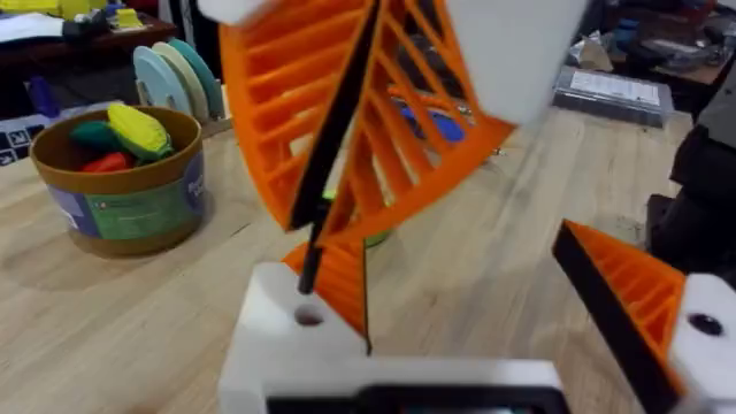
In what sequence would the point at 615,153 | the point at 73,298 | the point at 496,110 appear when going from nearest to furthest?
1. the point at 496,110
2. the point at 73,298
3. the point at 615,153

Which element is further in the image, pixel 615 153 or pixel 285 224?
pixel 615 153

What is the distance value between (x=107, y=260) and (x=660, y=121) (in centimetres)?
85.3

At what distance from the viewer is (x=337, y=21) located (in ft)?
0.403

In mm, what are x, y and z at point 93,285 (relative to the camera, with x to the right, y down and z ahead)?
(-237, 65, 366)

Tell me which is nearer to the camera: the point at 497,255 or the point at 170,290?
the point at 170,290

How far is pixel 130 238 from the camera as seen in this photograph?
37.8cm

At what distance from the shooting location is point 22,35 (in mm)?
1159

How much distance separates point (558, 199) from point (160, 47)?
56.3 cm

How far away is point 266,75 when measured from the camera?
13.2 cm

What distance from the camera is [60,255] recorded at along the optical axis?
39.4 cm

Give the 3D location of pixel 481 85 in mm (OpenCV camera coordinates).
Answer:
(30, -32, 108)

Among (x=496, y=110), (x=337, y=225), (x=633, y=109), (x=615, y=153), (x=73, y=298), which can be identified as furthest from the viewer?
(x=633, y=109)

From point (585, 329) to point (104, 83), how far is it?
61.91 inches

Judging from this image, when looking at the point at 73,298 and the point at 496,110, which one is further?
the point at 73,298

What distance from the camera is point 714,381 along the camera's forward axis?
123 millimetres

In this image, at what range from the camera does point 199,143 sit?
0.393 meters

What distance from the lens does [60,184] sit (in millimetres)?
340

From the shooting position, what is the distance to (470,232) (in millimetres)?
462

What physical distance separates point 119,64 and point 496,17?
64.08 inches

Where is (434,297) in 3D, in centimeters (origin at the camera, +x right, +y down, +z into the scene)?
(6.3, 7.9, 38.3)

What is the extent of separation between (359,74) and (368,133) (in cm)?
1.8

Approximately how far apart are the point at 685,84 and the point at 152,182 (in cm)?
131.1
